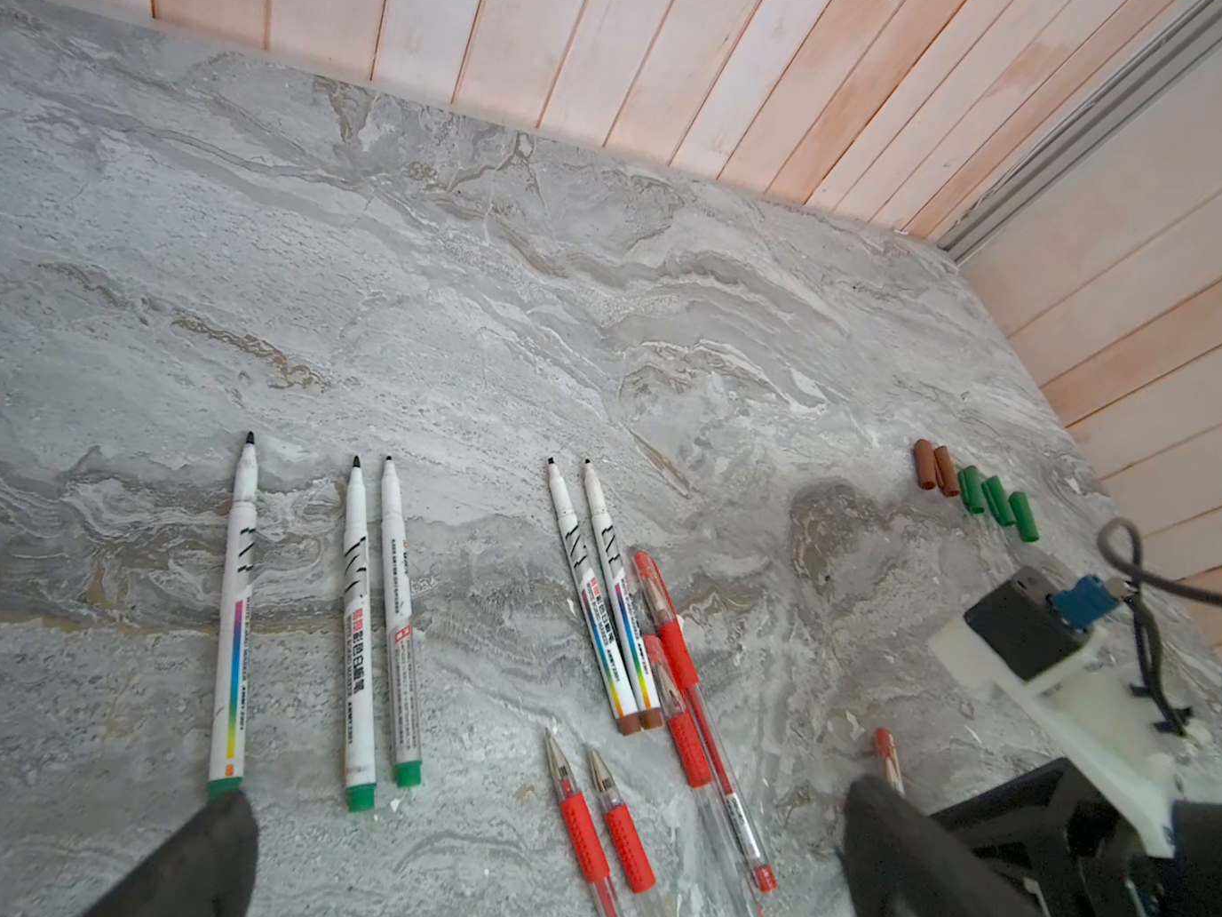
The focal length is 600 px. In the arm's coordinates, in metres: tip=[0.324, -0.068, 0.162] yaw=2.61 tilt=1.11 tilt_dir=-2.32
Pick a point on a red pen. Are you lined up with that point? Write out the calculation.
Red pen: at (669, 627)
Spot straight below the gripper: (381, 860)
Error right in the image: about 0.124 m
Error up in the image: about 0.094 m
Image right, in the arm's axes = (cos(yaw), sin(yaw)) = (cos(2.61), sin(2.61)) = (-0.862, 0.507)
Image up, in the arm's axes = (-sin(yaw), cos(yaw)) = (-0.507, -0.862)
Move = error right * image right + error up * image up = 0.124 * (-0.862, 0.507) + 0.094 * (-0.507, -0.862) = (-0.155, -0.018) m
New position = tip + move = (0.324, -0.068) + (-0.155, -0.018) = (0.169, -0.086) m
Distance to move = sqrt((-0.155)^2 + (-0.018)^2) = 0.156 m
Lined up (within 0.02 m)? 0.156 >= 0.02, so no
